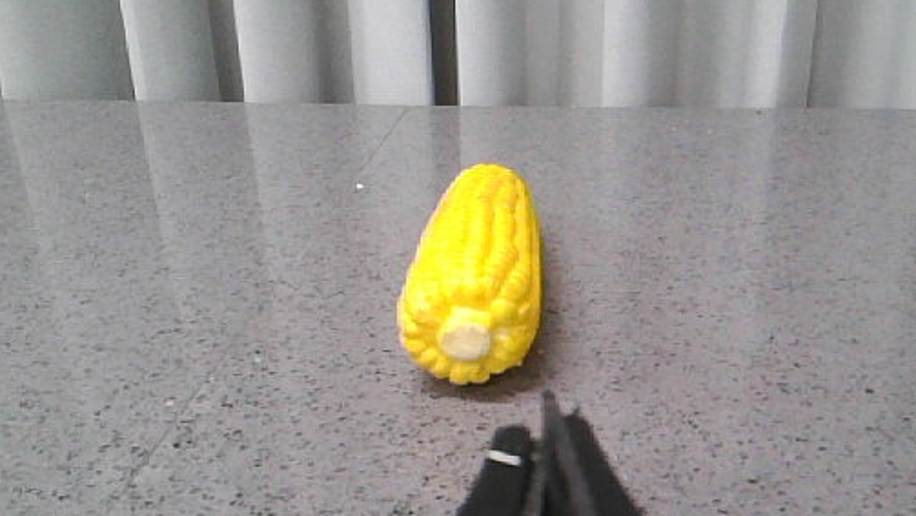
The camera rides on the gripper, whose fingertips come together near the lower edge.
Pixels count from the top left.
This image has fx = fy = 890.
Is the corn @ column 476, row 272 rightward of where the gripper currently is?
no
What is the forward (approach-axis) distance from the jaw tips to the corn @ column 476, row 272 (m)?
0.184 meters
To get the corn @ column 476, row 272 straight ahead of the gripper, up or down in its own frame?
down
